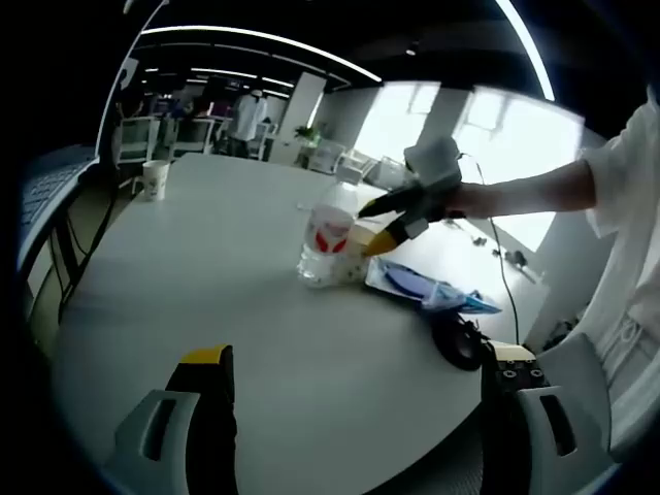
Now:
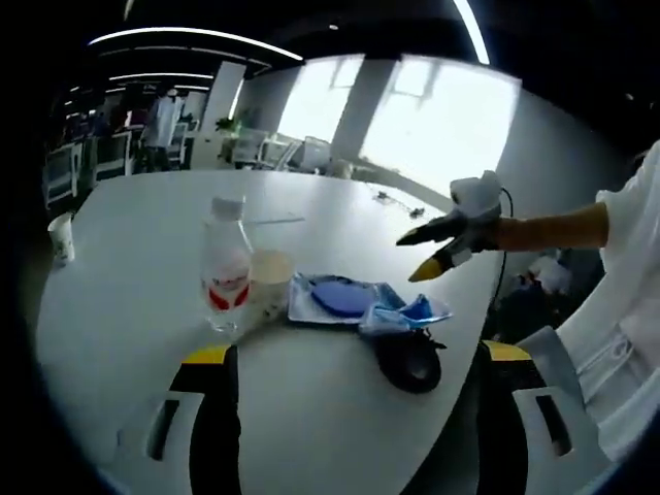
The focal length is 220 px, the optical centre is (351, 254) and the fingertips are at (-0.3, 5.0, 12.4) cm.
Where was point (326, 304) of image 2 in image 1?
[396, 283]
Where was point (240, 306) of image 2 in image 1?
[336, 254]
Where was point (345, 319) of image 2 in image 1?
[411, 296]
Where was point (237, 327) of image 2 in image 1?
[321, 280]
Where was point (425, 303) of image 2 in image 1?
[478, 297]
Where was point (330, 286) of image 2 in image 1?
[401, 272]
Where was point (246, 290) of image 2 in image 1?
[344, 242]
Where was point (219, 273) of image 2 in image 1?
[330, 219]
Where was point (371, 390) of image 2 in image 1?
[423, 357]
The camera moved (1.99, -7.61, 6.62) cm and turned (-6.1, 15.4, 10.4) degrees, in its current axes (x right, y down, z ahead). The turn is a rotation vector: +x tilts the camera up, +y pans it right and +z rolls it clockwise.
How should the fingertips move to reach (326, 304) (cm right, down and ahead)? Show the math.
Match in image 1: (396, 283)
Lens distortion: small
Corrected for the turn = (396, 283) rotated by (6.1, -15.4, -10.4) degrees = (339, 256)
Shift in y = 256 - 304 = -48 px
Pixels from centre = 256 - 254 = 2 px
Depth = (focal length * move down - pixels from centre * move ahead) / shift = (220 * (-7.61) - 2 * 6.62) / (-48) = (-1674.2 - 13.24) / (-48) = -1687.44 / (-48) = 35.2 cm
Right of the camera: about -4.1 cm
Down from the camera: about 8.2 cm
Offset = (right, down, depth) - fingertips = (-4.1, 8.2, 35.2) - (-0.3, 5.0, 12.4) = (-3.8, 3.2, 22.8) cm
Between the fingers? no
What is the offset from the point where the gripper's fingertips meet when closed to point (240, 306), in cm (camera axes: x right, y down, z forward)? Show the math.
Match in image 1: (336, 254)
Lens distortion: too large to triangulate
Depth: about 21.4 cm
Right of the camera: about -12.1 cm
Down from the camera: about 5.7 cm
Offset = (right, down, depth) - fingertips = (-12.1, 5.7, 21.4) - (-0.3, 5.0, 12.4) = (-11.8, 0.7, 9.0) cm
Between the fingers? no
